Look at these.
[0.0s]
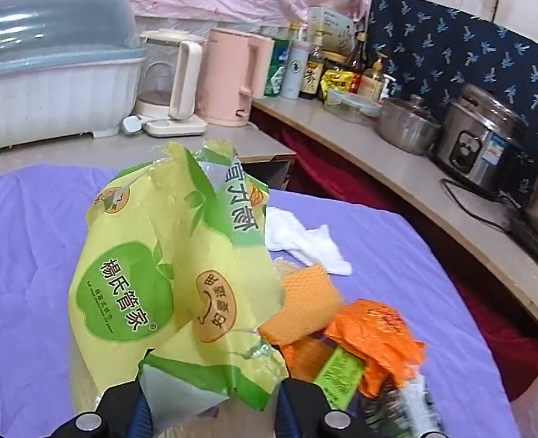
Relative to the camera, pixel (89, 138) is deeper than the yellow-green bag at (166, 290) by 19.4 in.
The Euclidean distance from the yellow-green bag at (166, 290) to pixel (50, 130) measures 23.3 in.
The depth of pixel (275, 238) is 15.9 in.
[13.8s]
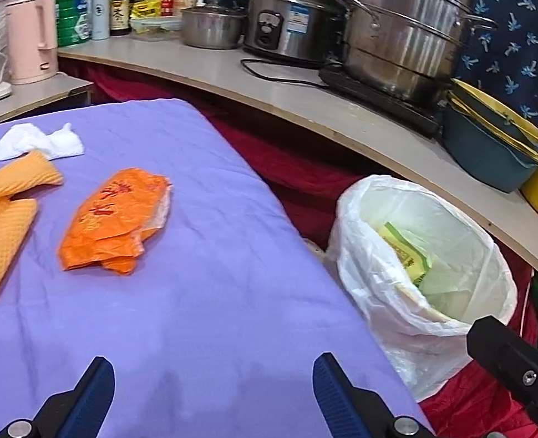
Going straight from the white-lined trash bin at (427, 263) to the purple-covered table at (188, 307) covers 12.6 in.
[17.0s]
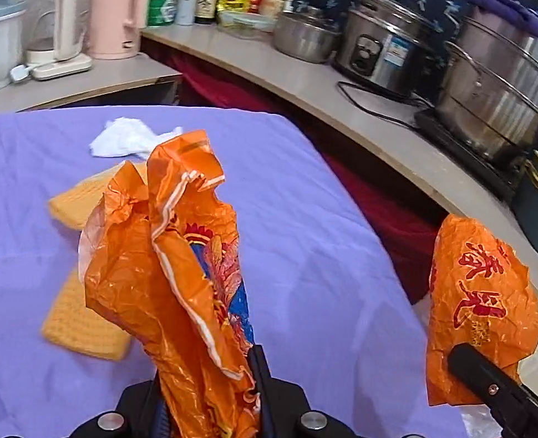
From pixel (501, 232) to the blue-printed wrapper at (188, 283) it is 24.5 in.
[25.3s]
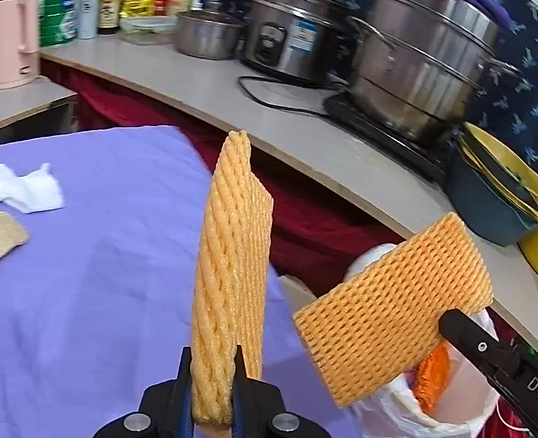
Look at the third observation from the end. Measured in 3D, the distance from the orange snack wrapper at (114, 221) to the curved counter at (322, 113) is 17.0 in.
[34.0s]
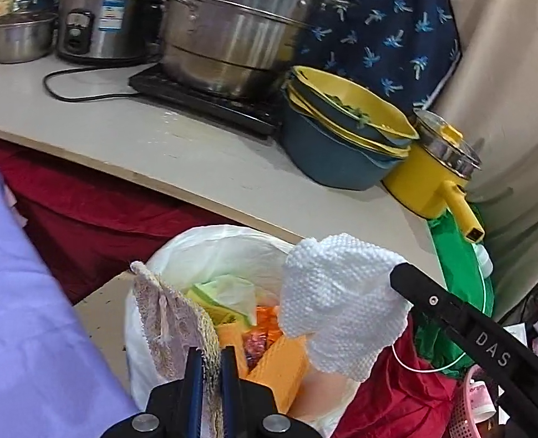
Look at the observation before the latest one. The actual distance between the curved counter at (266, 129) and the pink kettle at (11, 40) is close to 24.9 in.
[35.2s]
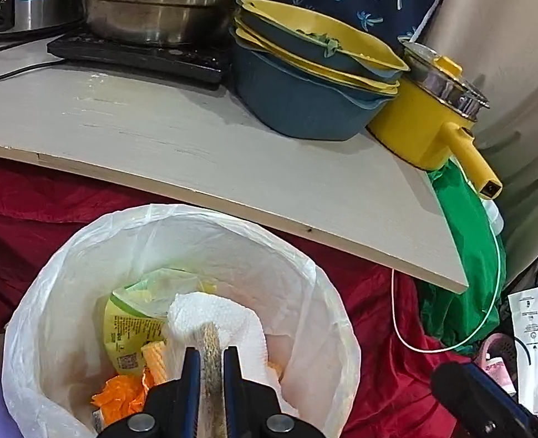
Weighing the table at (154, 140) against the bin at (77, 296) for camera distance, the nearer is the bin.
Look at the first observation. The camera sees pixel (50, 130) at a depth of 21.0 in.
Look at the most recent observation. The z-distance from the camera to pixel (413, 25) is 22.4 in.
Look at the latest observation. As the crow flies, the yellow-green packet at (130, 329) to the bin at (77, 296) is 2.2 in.
